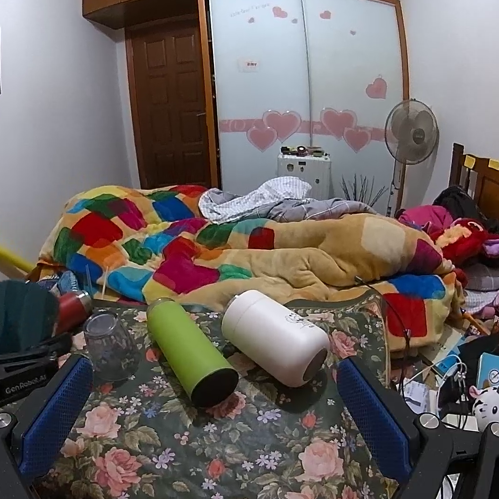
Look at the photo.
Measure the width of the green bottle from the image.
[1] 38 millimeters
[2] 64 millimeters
2
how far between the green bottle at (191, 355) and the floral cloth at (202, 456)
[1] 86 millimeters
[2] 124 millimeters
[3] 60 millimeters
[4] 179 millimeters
2
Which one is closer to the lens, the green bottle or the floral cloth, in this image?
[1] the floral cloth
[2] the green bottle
1
